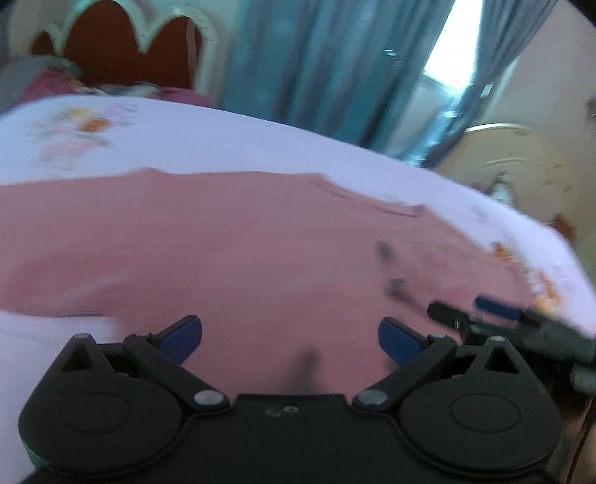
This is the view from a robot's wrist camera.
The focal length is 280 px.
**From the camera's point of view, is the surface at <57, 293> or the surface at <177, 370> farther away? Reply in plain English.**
Between the surface at <57, 293> and the surface at <177, 370>, the one that lies farther from the camera is the surface at <57, 293>.

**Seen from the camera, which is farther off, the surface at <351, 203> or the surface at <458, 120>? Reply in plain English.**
In terms of distance to the camera, between the surface at <351, 203> and the surface at <458, 120> the larger belongs to the surface at <458, 120>.

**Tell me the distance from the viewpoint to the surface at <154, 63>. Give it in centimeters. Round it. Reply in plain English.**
From where the picture was taken, the surface at <154, 63> is about 103 cm away.

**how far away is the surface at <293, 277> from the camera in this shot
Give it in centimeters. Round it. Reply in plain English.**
The estimated depth of the surface at <293, 277> from the camera is 25 cm.

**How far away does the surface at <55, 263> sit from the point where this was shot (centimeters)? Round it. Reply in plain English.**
The camera is separated from the surface at <55, 263> by 18 cm.

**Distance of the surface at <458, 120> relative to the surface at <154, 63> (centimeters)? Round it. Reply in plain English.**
A straight line from the surface at <154, 63> to the surface at <458, 120> would be 158 cm long.

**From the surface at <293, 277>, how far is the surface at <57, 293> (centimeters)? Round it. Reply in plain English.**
The segment joining the surface at <293, 277> and the surface at <57, 293> has a length of 21 cm.

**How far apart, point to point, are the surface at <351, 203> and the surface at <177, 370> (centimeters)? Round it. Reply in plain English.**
The distance separating the surface at <351, 203> and the surface at <177, 370> is roughly 33 cm.

